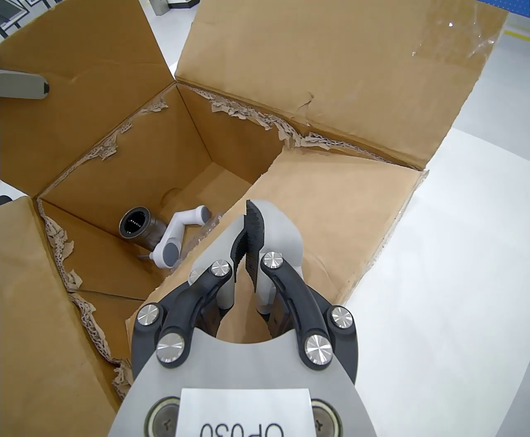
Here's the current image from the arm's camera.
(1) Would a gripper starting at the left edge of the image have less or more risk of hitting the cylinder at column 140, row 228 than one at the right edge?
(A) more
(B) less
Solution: A
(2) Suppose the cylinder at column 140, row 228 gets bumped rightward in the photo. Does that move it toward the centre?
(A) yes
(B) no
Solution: A
